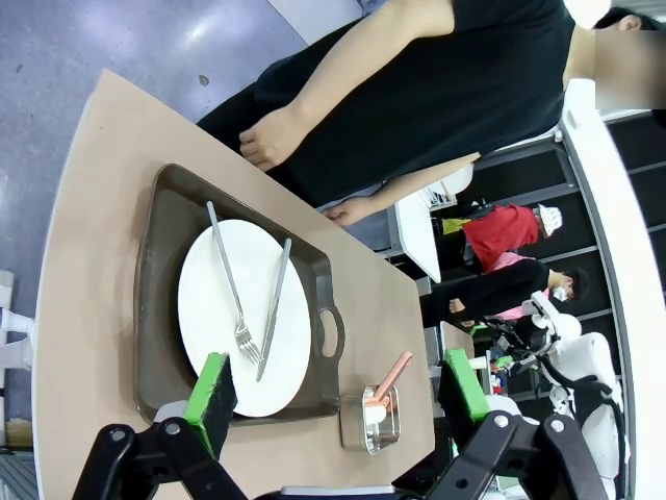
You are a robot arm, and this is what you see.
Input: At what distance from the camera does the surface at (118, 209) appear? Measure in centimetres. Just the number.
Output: 35.2
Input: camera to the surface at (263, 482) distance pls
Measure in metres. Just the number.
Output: 0.433
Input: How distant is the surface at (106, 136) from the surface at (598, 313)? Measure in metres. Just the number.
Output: 3.919
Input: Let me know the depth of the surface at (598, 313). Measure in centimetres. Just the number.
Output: 298.7
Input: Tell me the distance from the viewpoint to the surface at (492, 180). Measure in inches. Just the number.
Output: 152.6
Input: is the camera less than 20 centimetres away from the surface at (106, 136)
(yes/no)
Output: no
